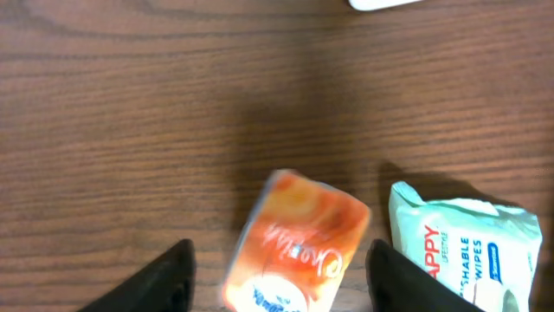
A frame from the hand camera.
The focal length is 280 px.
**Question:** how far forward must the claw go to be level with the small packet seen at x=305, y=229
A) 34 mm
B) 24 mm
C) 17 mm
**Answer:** A)

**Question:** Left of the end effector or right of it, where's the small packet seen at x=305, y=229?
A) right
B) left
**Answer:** A)

